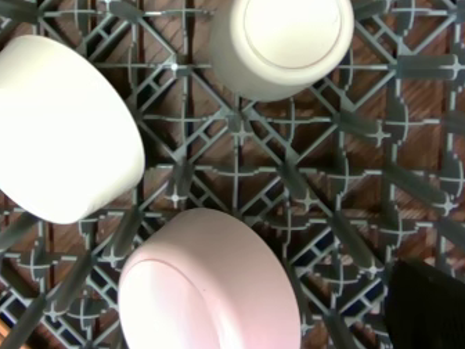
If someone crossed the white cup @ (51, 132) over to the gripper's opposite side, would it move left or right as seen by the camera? Right
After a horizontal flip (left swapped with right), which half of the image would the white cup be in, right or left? Right
